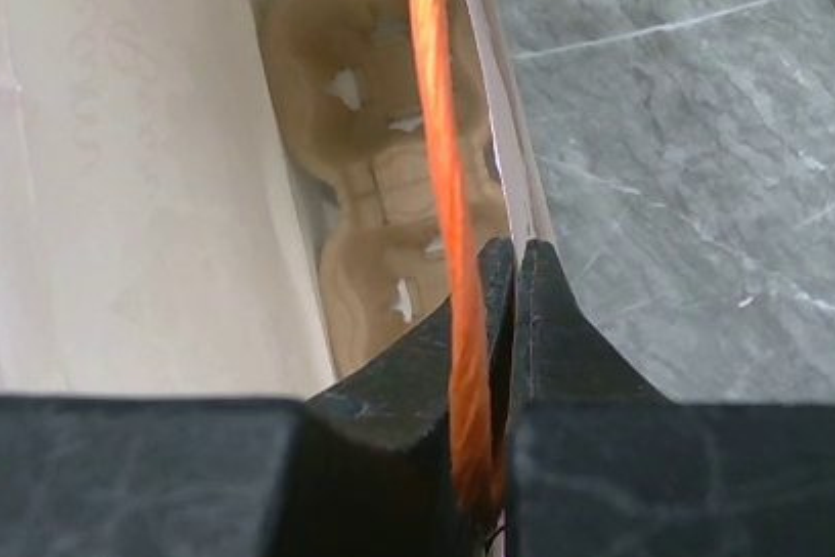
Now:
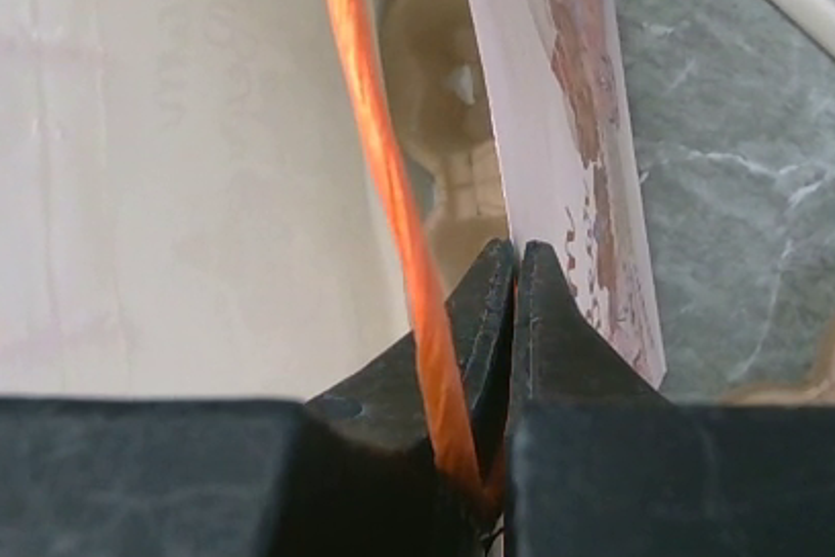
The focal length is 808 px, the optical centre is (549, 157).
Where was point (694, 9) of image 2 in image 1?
out of view
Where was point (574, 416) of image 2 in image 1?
on the gripper
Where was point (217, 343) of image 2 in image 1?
hidden
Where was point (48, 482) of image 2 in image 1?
on the gripper
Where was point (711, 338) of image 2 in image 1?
hidden
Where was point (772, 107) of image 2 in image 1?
out of view
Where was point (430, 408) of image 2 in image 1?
on the gripper
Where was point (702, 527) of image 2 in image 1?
on the gripper
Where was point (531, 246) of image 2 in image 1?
on the gripper
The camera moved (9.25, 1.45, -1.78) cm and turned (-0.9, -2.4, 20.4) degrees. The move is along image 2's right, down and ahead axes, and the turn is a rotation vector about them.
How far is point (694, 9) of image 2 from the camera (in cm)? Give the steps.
Match in image 1: out of view, so can't triangulate
Depth by eye ≈ 45.8 cm
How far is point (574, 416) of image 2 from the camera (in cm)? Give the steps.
Match in image 1: it moves with the camera, so can't triangulate
Depth by eye ≈ 3.4 cm
